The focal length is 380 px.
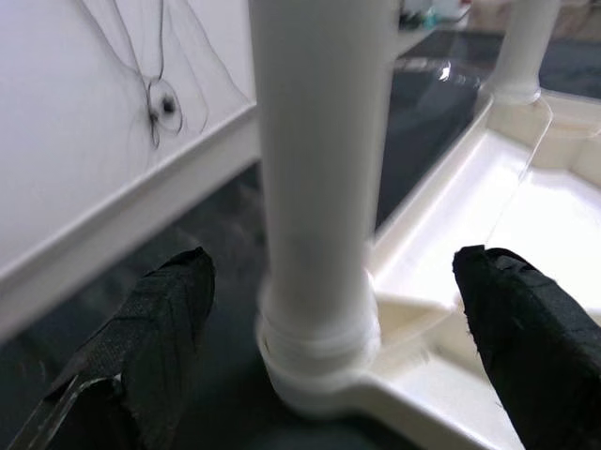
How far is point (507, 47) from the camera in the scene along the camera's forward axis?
15.57 inches

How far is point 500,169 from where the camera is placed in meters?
0.310

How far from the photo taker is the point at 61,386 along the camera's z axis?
0.057 meters

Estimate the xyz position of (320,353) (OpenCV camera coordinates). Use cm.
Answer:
(0.8, 5.5, 15.6)

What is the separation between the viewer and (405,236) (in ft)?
0.800

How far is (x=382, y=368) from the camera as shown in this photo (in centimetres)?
16.8

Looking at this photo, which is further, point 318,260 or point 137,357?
point 318,260

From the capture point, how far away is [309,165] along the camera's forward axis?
11.2 cm

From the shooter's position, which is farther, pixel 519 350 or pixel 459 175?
pixel 459 175

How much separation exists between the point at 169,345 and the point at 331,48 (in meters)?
0.078

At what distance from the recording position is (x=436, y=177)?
281mm

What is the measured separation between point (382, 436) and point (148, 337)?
13.0 centimetres

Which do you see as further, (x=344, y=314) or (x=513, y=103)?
(x=513, y=103)

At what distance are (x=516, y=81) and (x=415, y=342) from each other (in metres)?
0.350

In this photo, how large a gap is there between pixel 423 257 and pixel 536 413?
164 millimetres

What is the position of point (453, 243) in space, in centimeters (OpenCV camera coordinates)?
(9.7, 1.5, 24.3)

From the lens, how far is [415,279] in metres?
0.213

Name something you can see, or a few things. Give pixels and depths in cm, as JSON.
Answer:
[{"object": "white leg", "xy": [319, 187], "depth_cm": 11.6}]
